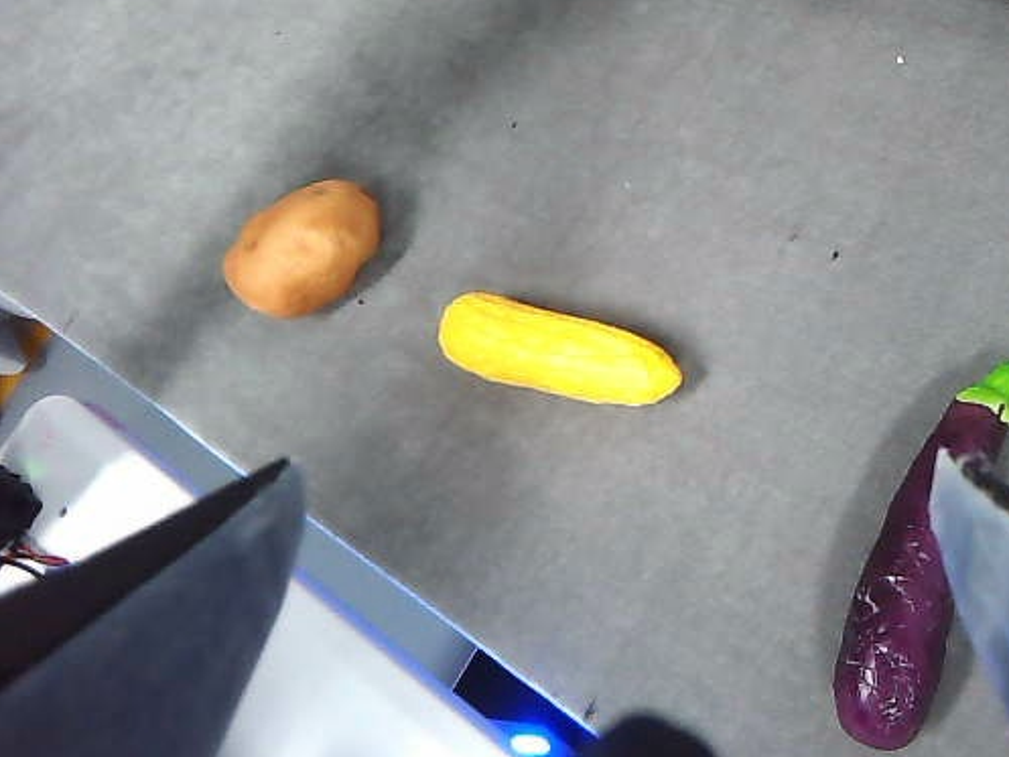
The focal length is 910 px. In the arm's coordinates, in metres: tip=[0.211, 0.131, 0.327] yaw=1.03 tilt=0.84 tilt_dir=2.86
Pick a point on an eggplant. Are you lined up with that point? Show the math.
Eggplant: at (902, 605)
Spot straight below the gripper: (824, 665)
Error right in the picture: about 0.035 m
Error up in the picture: about 0.021 m
Picture right, in the arm's axes = (cos(yaw), sin(yaw)) = (cos(1.03), sin(1.03)) = (0.515, 0.857)
Picture up, in the arm's axes = (-sin(yaw), cos(yaw)) = (-0.857, 0.515)
Move = error right * picture right + error up * picture up = 0.035 * (0.515, 0.857) + 0.021 * (-0.857, 0.515) = (0.000, 0.041) m
New position = tip + move = (0.211, 0.131) + (0.000, 0.041) = (0.211, 0.172) m
Distance to move = sqrt(0.000^2 + 0.041^2) = 0.041 m
Lined up (within 0.02 m)? 0.041 >= 0.02, so no
